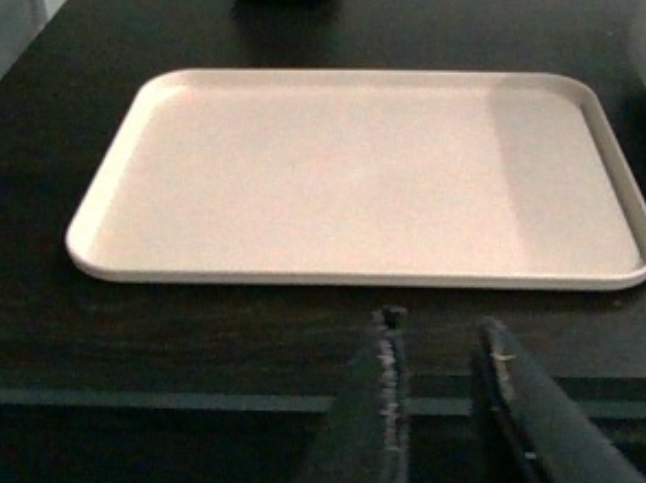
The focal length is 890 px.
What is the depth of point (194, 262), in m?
0.448
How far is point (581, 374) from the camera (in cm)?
38.2
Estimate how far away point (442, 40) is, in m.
0.683
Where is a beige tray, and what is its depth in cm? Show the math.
Location: (401, 178)
Edge pixels: (98, 173), (634, 183)
Size in pixels = √((634 − 98)² + (183 − 173)²) = 536 px
True size ≈ 30.1 cm
Depth = focal length × true size ÷ size in pixels = 890 × 30.1 ÷ 536 = 50.0 cm
